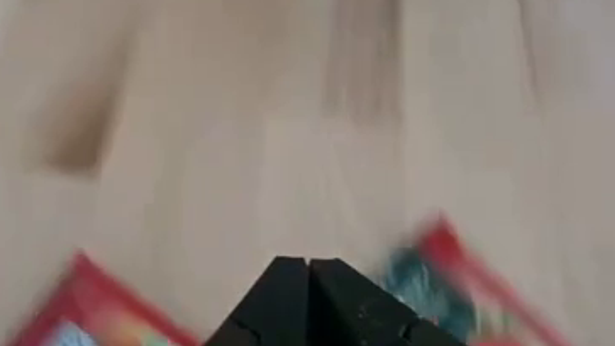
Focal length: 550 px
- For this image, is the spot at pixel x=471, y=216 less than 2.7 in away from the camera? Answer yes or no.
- no
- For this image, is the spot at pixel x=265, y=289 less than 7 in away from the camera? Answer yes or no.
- yes
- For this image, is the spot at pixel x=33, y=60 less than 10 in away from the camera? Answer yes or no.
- yes
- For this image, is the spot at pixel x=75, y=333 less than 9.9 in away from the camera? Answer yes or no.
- yes
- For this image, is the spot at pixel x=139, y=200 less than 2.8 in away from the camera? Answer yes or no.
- no
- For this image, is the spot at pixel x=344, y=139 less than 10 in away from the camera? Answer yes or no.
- yes
